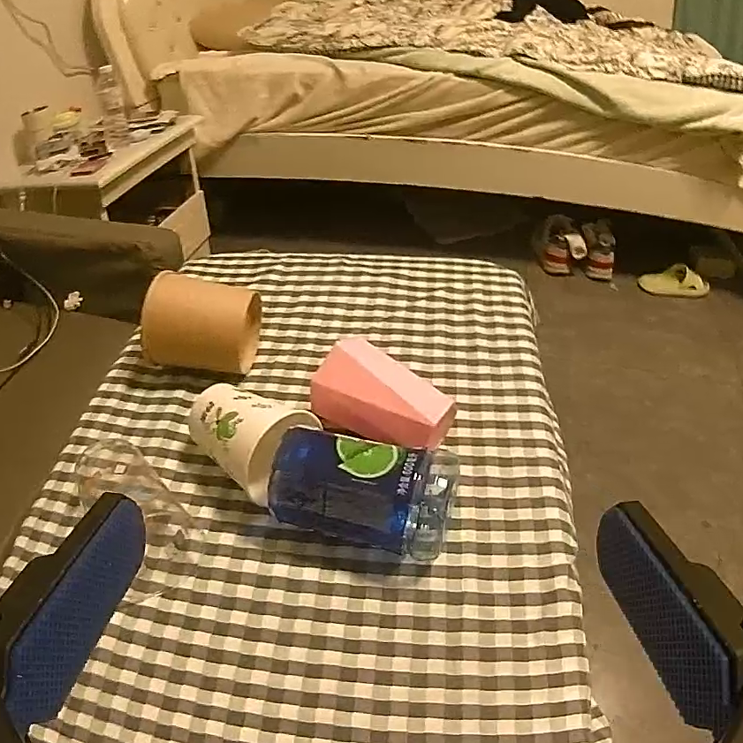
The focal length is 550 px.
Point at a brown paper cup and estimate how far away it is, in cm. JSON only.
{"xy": [194, 322], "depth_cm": 43.0}
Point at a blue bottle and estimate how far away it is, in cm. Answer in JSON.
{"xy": [352, 489], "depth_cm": 30.8}
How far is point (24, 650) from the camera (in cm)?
6.0
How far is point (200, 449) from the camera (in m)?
0.408
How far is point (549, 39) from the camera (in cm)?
133.2
